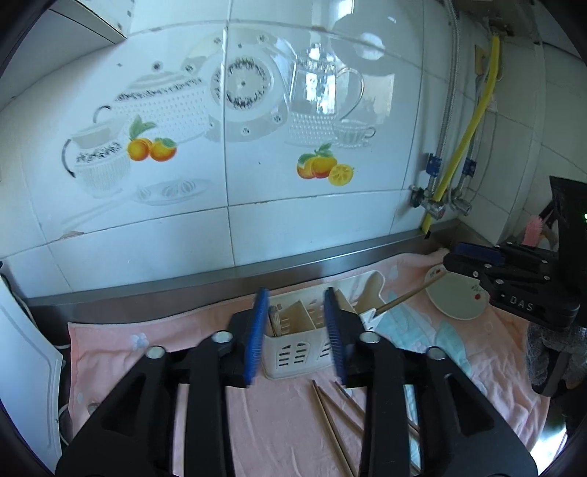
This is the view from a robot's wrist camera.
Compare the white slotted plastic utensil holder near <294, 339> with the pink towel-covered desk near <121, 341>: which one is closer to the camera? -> the white slotted plastic utensil holder
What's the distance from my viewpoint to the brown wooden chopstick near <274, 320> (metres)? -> approximately 0.279 metres
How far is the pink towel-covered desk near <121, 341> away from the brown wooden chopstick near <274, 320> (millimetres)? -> approximately 302 millimetres
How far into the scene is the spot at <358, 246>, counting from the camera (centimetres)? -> approximately 43.5 centimetres
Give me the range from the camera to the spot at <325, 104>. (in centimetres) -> approximately 26.8 centimetres
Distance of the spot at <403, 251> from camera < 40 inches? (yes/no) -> yes
